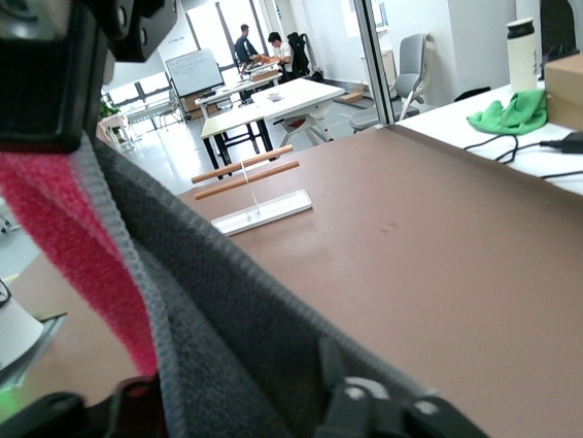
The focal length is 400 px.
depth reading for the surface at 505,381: 383 mm
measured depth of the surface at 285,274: 672 mm
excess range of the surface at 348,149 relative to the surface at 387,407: 1101 mm
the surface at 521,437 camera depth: 334 mm
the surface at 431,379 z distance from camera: 409 mm
